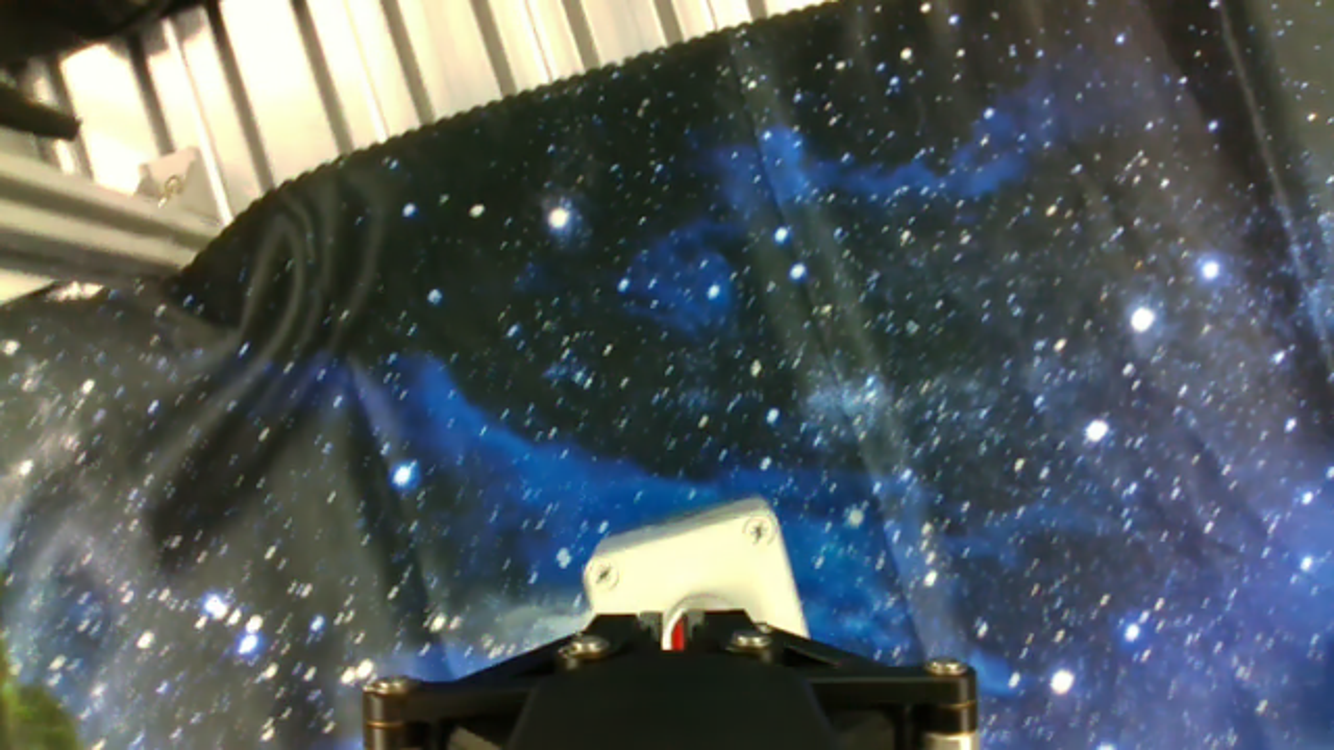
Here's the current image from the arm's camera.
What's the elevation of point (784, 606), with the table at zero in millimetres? about 80 millimetres
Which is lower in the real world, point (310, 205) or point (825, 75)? point (825, 75)
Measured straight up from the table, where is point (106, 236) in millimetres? about 88 millimetres
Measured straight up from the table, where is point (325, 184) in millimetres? about 21 millimetres
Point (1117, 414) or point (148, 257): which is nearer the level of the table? point (1117, 414)
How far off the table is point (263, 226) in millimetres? about 24 millimetres
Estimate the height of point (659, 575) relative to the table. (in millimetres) about 80 millimetres
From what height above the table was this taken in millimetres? about 430 millimetres
